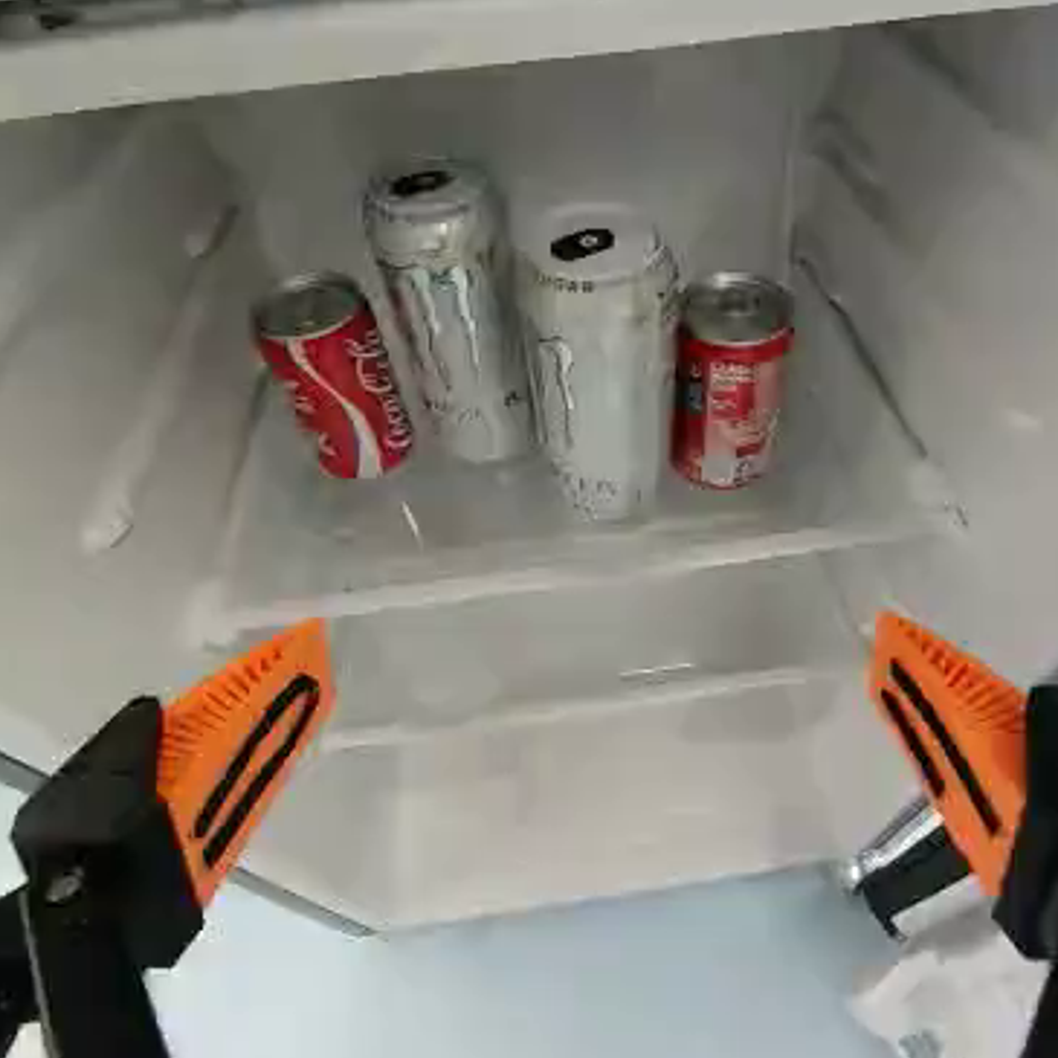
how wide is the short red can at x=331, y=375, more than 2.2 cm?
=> Yes.
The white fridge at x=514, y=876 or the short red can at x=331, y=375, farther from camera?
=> The white fridge.
